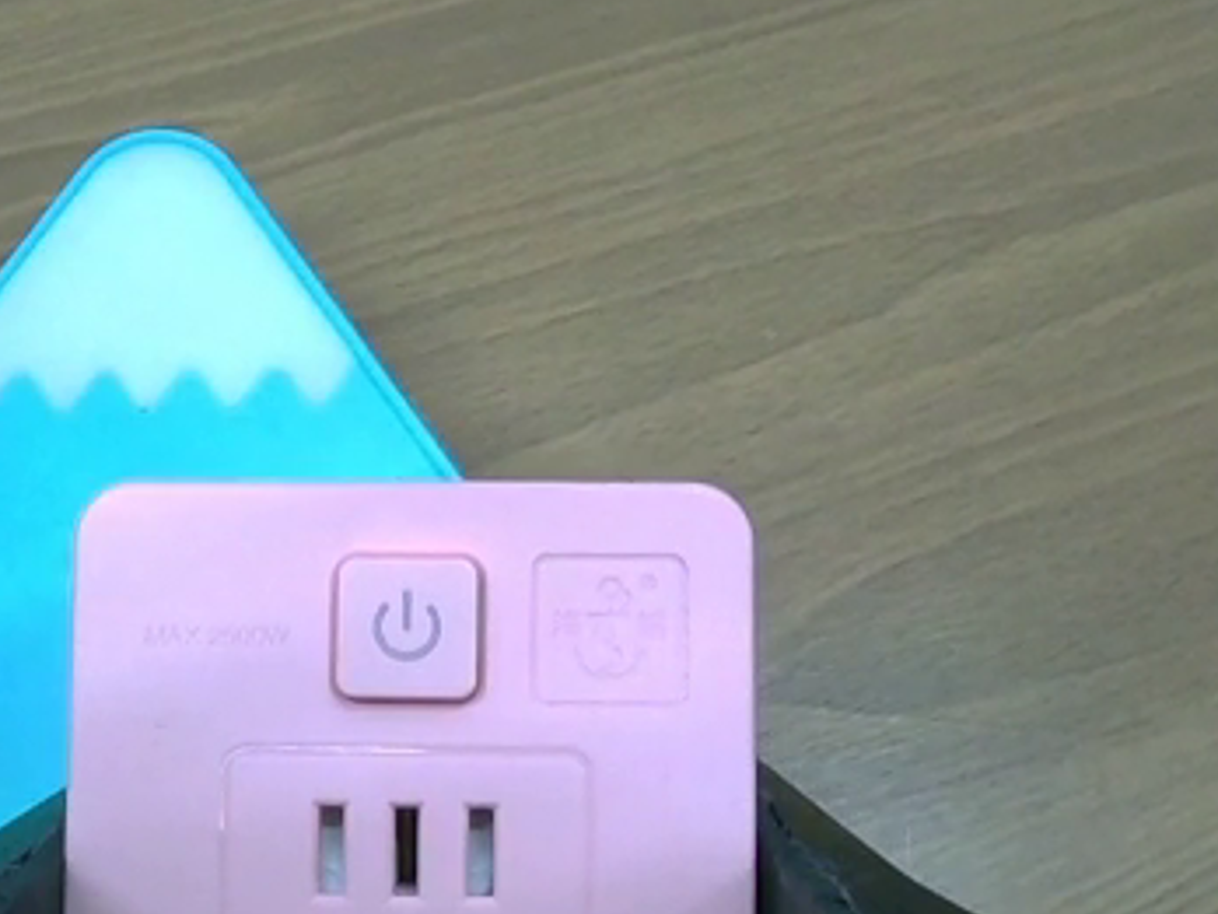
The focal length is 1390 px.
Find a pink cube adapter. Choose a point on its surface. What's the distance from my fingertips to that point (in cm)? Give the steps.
Where the fingertips would meet: pixel (423, 805), depth ~ 14.9 cm
Pink cube adapter: pixel (414, 737), depth ~ 11.9 cm
Forward = object depth - fingertip depth = 11.9 - 14.9 = -3.0 cm
Right of the fingertips ~ 0.0 cm
Down from the fingertips ~ -1.0 cm
Total distance = sqrt(forward**2 + right**2 + down**2) = sqrt((-3.0)**2 + 0.0**2 + (-1.0)**2) = 3.2 cm
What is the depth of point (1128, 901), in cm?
20.7
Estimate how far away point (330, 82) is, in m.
0.27
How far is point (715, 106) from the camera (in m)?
0.26
